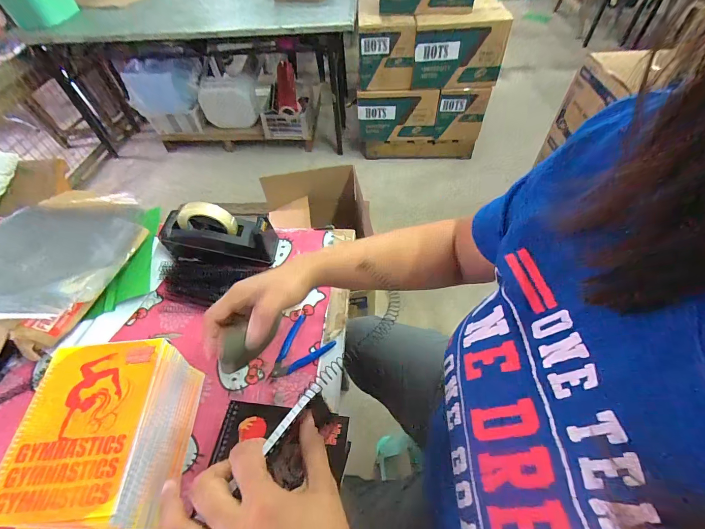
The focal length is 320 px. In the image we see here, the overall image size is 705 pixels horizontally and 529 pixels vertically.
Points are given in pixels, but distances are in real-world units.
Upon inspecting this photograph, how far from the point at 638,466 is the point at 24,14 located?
2353 mm

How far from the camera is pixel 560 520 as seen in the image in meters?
0.181

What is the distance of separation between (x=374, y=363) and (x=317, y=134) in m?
1.663

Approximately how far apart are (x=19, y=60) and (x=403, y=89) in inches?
75.32

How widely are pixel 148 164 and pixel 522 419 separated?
8.135 feet

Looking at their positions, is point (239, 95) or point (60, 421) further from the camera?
point (239, 95)

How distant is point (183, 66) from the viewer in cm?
160.9

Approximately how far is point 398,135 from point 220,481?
1889 mm

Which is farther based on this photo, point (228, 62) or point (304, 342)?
point (228, 62)

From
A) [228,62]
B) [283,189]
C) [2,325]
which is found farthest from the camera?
[228,62]

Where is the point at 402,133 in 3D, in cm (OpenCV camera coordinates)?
(28.4, -74.7, 184.4)

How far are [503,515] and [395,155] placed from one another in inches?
76.93

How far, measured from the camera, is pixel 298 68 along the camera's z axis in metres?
2.076

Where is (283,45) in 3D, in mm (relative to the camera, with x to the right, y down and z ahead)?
(-331, -1047, 1546)

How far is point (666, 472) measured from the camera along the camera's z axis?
0.152 metres

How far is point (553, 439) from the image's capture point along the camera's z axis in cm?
20.2

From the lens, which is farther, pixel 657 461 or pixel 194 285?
pixel 194 285

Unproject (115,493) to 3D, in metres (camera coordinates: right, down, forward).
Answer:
(-0.255, 0.247, 0.348)

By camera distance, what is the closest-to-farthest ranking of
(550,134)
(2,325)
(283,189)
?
(2,325) < (283,189) < (550,134)

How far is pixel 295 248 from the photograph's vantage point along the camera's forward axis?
69.3cm

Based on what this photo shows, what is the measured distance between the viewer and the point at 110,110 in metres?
2.041

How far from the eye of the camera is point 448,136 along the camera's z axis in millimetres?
1848

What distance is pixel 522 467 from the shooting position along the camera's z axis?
0.682ft
